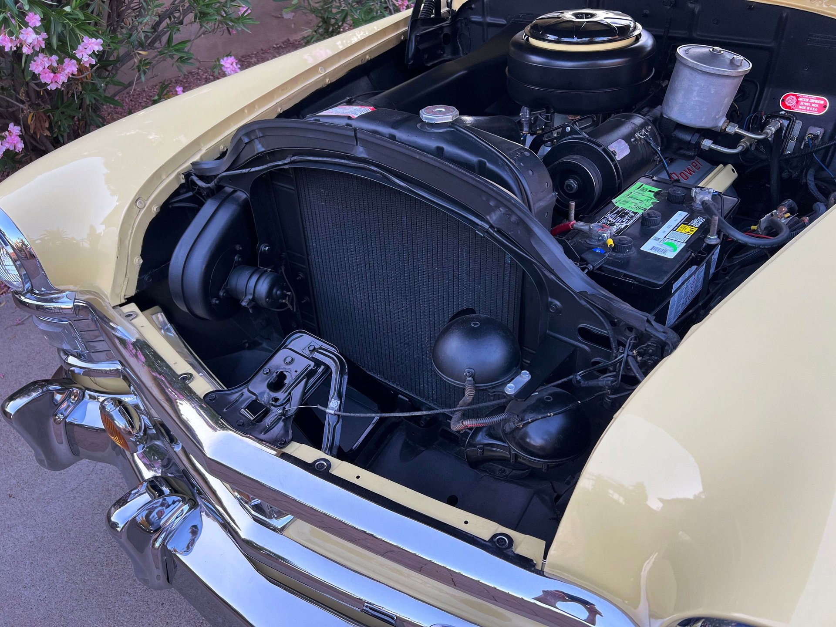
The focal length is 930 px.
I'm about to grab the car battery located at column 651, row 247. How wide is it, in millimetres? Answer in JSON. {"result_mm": 237}
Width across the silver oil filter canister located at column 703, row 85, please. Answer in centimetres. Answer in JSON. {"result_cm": 12.8}
